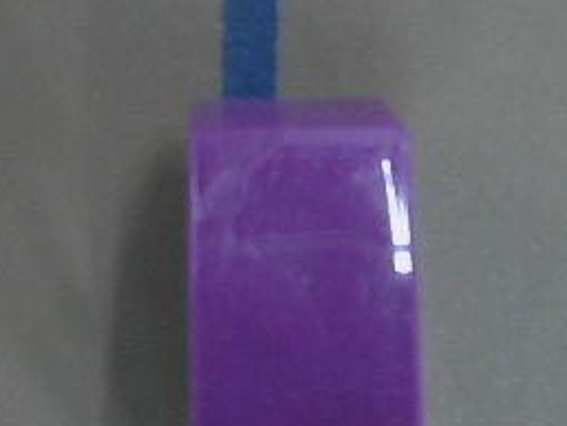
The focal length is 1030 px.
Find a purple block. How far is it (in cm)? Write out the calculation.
Pixel: (307, 376)
Opposite edges: (194, 350), (419, 347)
Apparent size = √((419 - 194)² + (350 - 347)²) = 225 px
Real size ≈ 3.0 cm
Distance = focal length · real size / apparent size = 1030 · 3.0 / 225 = 13.7 cm
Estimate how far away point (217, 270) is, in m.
0.137
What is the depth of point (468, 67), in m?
0.169
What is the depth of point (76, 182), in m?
0.173
